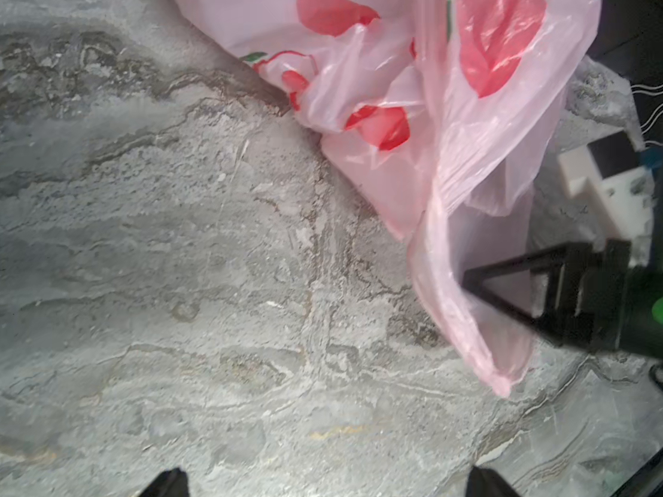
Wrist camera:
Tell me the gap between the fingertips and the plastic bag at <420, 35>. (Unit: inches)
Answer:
Around 7.7 inches.
